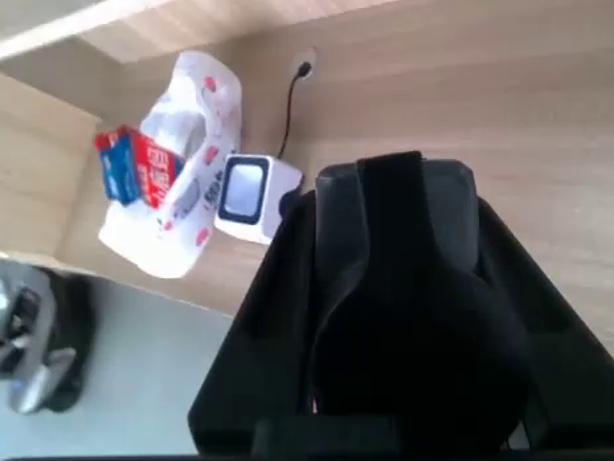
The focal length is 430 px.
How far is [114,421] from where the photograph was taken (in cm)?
188.8

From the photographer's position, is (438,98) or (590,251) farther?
(438,98)

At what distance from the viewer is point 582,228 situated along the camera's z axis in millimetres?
373

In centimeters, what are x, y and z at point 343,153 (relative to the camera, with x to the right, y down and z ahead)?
(4.9, -10.1, 56.3)

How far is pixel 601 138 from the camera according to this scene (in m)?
0.382

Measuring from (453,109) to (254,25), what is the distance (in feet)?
1.316

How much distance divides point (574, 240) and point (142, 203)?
20.56 inches

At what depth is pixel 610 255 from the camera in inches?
13.99

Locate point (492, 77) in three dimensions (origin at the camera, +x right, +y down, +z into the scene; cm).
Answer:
(20.8, -17.1, 46.4)

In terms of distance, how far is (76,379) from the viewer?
2050 millimetres

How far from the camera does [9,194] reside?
896 millimetres

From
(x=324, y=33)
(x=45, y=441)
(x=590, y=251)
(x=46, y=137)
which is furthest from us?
(x=45, y=441)

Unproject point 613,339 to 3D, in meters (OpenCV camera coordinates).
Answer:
(0.259, 0.093, 0.340)

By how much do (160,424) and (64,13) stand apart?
158.7 centimetres

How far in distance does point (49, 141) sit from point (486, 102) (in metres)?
0.865

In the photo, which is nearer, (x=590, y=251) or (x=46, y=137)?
(x=590, y=251)

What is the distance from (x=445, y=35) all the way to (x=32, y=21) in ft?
1.787

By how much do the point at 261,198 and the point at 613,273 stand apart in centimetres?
39.0

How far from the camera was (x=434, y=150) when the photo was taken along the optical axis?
48.4cm

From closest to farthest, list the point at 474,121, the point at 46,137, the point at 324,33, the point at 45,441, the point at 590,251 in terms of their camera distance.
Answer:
the point at 590,251 < the point at 474,121 < the point at 324,33 < the point at 46,137 < the point at 45,441

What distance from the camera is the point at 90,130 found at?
99.0cm

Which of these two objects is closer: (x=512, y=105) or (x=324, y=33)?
(x=512, y=105)

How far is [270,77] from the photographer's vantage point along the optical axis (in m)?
0.697
